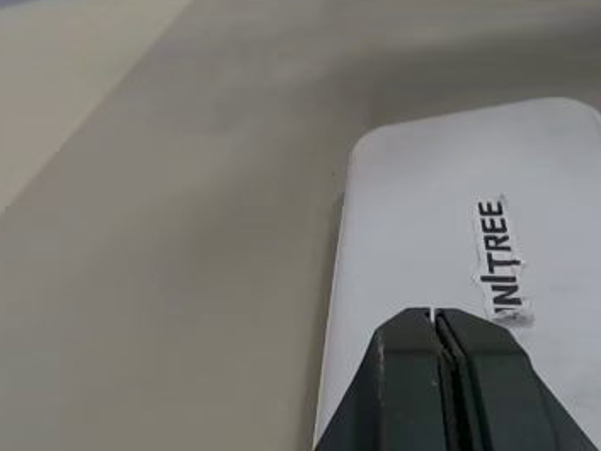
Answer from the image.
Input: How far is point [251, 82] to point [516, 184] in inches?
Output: 9.5
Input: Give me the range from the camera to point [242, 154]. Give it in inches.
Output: 12.1
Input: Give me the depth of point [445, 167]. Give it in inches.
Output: 7.6
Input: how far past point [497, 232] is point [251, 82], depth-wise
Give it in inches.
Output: 9.2
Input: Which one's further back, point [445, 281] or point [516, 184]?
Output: point [516, 184]
